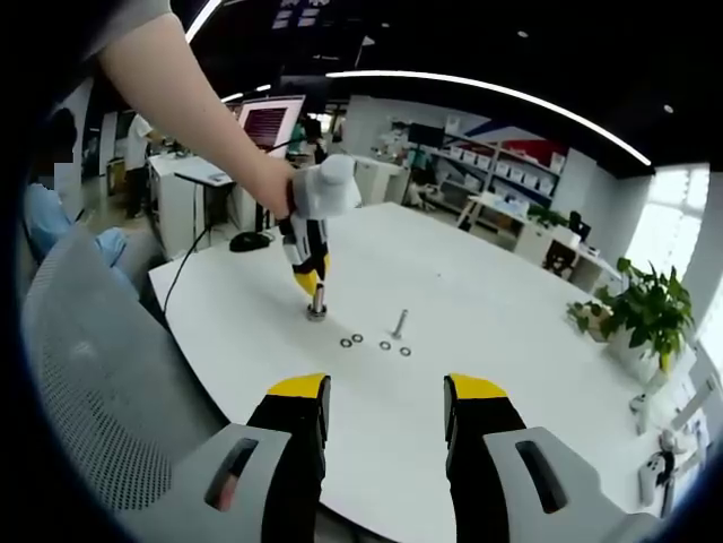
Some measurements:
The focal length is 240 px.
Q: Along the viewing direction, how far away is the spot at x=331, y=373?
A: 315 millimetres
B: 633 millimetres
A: A
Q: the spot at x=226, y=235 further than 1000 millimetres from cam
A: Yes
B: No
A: A
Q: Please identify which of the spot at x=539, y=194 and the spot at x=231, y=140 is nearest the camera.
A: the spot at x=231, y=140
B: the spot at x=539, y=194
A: A
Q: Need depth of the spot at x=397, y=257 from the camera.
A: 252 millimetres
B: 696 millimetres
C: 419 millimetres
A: B
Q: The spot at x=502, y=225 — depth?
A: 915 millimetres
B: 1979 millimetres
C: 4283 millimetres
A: C
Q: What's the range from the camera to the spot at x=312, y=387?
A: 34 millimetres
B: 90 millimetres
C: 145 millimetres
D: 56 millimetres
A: B
